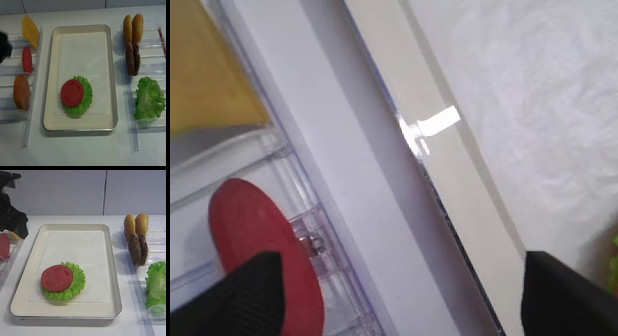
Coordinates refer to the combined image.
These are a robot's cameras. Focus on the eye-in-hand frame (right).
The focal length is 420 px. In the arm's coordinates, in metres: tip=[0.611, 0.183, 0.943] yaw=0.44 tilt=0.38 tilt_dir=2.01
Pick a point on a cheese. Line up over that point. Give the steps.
Cheese: at (181, 77)
Spot straight below the gripper: (402, 235)
Error right in the picture ≈ -0.100 m
Error up in the picture ≈ 0.079 m
Picture right, in the arm's axes = (cos(yaw), sin(yaw)) = (cos(0.44), sin(0.44)) = (0.905, 0.426)
Picture up, in the arm's axes = (-sin(yaw), cos(yaw)) = (-0.426, 0.905)
Move = error right · picture right + error up · picture up = -0.100 · (0.905, 0.426) + 0.079 · (-0.426, 0.905) = (-0.124, 0.029) m
Target = tip + move = (0.611, 0.183) + (-0.124, 0.029) = (0.487, 0.212) m
Distance to move = √((-0.124)² + 0.029²) = 0.127 m
Lined up to begin with (within 0.02 m)? 0.127 ≥ 0.02, so no
